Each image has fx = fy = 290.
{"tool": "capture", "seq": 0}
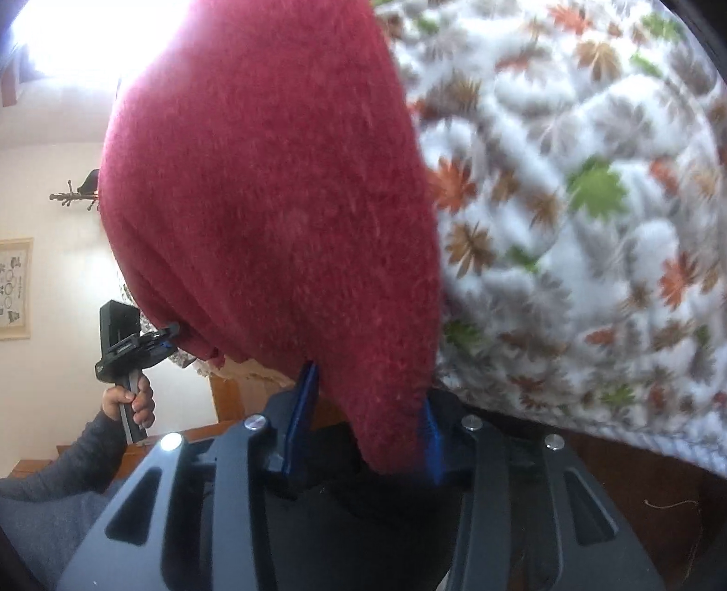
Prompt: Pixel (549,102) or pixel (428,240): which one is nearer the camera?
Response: Pixel (549,102) sits closer.

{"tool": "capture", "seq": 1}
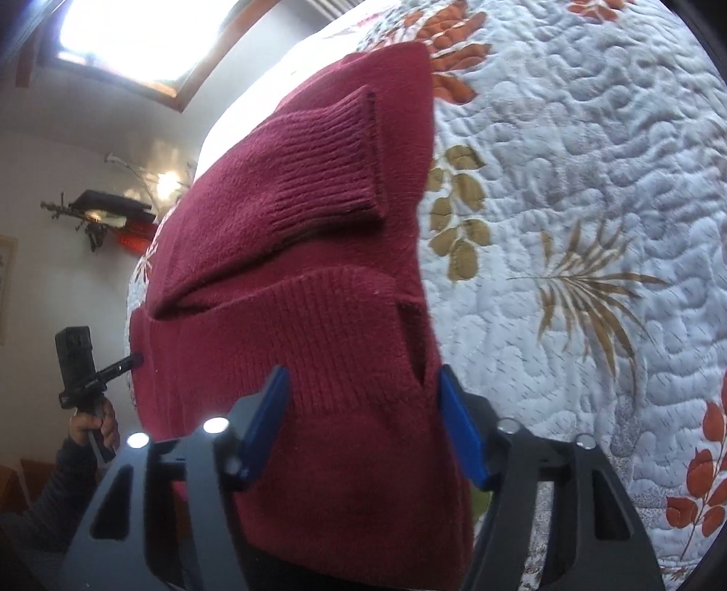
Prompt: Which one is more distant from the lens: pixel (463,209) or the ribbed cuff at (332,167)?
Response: The more distant is pixel (463,209).

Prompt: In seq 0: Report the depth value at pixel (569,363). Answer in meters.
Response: It's about 0.067 m away.

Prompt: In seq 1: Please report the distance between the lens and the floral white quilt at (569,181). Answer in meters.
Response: 0.138 m from the camera.

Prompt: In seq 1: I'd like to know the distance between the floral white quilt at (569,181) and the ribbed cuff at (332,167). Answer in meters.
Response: Around 0.150 m.

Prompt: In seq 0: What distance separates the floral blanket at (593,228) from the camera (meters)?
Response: Around 0.050 m.

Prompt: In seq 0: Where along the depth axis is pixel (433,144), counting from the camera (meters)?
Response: Estimated at 0.067 m.

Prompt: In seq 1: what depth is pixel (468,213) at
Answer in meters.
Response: Looks like 0.172 m.

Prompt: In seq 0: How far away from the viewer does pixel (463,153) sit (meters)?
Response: Depth: 0.063 m.

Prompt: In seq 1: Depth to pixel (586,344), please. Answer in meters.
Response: It's 0.133 m away.

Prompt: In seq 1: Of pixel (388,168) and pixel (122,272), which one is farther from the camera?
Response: I think pixel (122,272).

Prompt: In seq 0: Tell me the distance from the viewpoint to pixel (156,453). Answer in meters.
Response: Looks like 0.059 m.

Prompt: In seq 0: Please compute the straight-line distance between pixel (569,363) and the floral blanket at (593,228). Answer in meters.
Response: Roughly 0.041 m.

